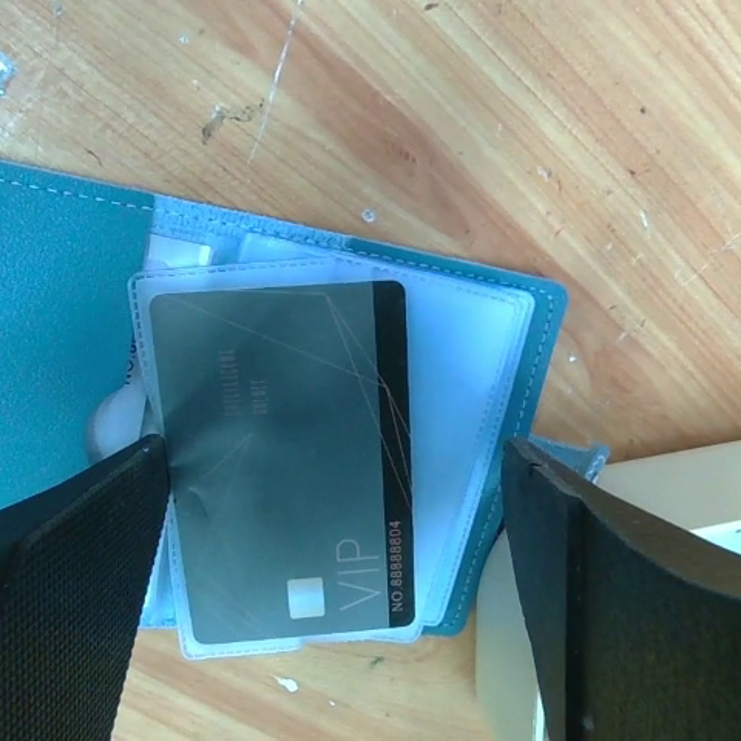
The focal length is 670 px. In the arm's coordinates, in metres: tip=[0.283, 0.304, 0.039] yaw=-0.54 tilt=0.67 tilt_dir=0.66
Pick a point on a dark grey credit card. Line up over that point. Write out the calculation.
Dark grey credit card: at (280, 358)
Going straight down, the gripper lands at: (333, 450)
Error right in the picture ~ -0.012 m
Error up in the picture ~ 0.022 m
Picture right, in the arm's axes = (cos(yaw), sin(yaw)) = (cos(-0.54), sin(-0.54)) = (0.858, -0.514)
Picture up, in the arm's axes = (-sin(yaw), cos(yaw)) = (0.514, 0.858)
Move = error right * picture right + error up * picture up = -0.012 * (0.858, -0.514) + 0.022 * (0.514, 0.858) = (0.001, 0.025) m
New position = tip + move = (0.283, 0.304) + (0.001, 0.025) = (0.284, 0.329) m
Length of the move = sqrt(0.001**2 + 0.025**2) = 0.025 m
Lined up before the move (within 0.02 m)? 0.025 >= 0.02, so no
